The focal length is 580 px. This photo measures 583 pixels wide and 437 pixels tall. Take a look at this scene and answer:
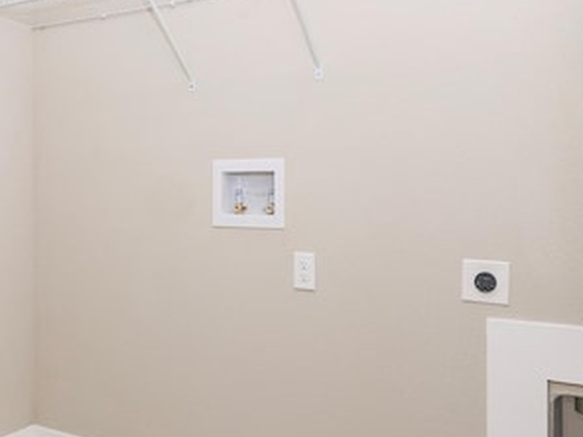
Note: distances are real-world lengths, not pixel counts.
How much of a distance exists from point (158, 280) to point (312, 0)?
3.32 ft

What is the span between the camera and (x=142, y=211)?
1.94 metres

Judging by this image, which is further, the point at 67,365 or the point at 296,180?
the point at 67,365

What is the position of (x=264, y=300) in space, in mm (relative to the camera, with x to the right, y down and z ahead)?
(-88, 251, 1769)

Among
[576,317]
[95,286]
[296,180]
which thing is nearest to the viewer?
[576,317]

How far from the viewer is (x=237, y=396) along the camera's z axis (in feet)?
5.95

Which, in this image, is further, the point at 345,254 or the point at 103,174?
the point at 103,174

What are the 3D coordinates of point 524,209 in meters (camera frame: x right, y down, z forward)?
(0.57, -0.02, 1.49)

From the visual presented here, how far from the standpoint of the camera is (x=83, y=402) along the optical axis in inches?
81.4

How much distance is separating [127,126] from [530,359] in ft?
4.65

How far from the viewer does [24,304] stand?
2125 mm

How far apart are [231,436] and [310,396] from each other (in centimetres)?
32

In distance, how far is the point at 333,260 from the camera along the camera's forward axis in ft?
5.50

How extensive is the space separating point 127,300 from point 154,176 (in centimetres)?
45

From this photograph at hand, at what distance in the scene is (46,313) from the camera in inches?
84.2

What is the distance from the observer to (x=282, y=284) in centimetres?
175

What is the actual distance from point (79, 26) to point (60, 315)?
42.4 inches

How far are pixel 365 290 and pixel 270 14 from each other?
2.82ft

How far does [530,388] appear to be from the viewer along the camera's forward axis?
1.49 metres

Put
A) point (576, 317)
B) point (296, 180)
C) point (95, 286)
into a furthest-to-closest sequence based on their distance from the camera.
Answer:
1. point (95, 286)
2. point (296, 180)
3. point (576, 317)

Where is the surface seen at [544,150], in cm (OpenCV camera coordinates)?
(61, -17, 147)

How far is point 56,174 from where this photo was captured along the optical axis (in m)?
2.10
